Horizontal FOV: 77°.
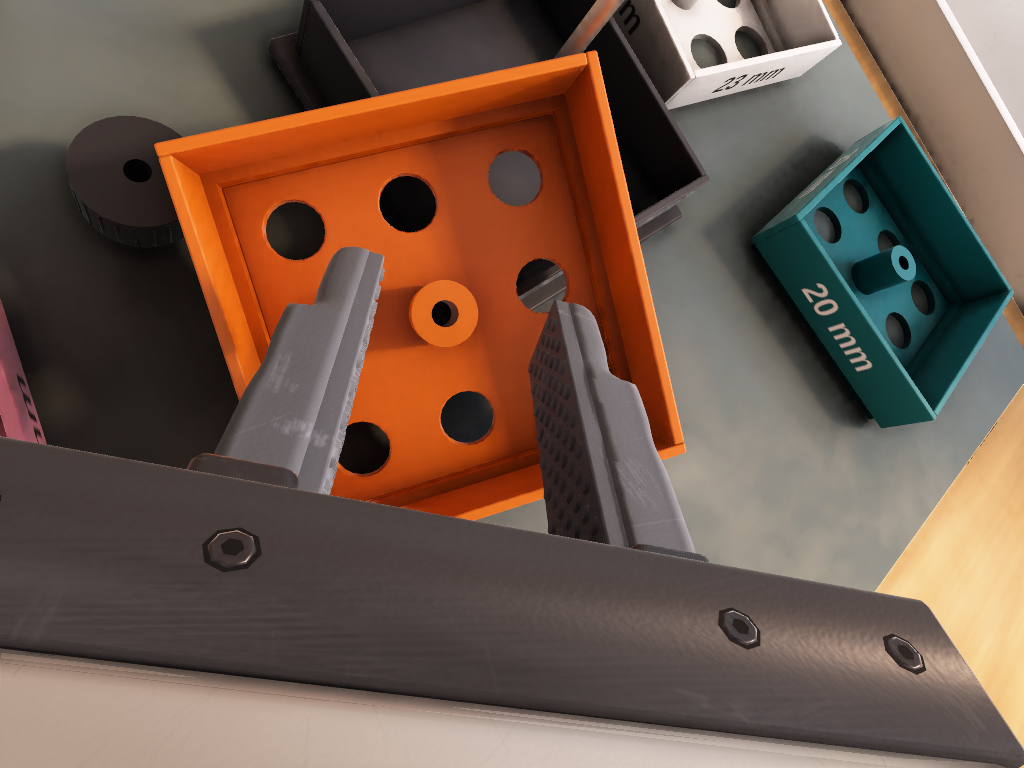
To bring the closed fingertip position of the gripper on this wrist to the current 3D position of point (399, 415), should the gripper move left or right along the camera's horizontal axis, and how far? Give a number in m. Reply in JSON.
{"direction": "left", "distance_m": 0.022}

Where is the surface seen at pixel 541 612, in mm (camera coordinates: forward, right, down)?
(61, 3, 22)

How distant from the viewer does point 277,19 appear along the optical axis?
227 millimetres

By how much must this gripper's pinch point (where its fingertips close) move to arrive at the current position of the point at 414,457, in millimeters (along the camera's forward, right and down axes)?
(48, -18, 39)

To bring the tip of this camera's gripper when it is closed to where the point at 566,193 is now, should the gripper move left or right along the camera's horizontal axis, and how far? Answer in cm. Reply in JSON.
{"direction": "right", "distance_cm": 2.9}

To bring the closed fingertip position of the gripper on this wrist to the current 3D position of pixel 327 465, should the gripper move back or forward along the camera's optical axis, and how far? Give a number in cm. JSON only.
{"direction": "back", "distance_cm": 6.5}

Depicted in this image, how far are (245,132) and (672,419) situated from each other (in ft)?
0.44

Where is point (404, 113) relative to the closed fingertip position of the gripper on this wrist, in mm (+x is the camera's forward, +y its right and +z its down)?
(18, -16, -54)

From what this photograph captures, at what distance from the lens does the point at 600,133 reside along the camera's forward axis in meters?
0.17

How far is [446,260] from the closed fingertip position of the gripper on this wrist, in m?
0.05

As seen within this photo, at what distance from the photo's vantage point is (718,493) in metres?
0.27

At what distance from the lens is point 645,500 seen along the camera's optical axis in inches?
3.90

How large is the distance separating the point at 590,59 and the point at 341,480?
137 mm

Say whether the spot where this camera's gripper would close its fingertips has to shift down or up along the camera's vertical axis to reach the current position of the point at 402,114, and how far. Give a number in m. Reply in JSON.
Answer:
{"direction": "up", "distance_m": 0.054}

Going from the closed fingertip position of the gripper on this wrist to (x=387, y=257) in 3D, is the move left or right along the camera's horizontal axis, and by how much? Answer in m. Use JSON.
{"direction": "left", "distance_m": 0.025}

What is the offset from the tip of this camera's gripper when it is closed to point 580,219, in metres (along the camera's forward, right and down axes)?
(0.047, 0.033, -0.034)

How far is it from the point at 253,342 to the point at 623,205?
0.11 meters

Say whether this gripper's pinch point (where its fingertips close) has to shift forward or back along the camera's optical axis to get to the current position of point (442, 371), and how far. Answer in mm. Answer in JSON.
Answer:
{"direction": "forward", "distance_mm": 47}

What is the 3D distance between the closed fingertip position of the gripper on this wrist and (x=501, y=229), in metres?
0.06

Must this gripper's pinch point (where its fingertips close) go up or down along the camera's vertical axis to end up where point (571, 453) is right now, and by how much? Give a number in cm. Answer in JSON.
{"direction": "down", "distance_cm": 2.9}
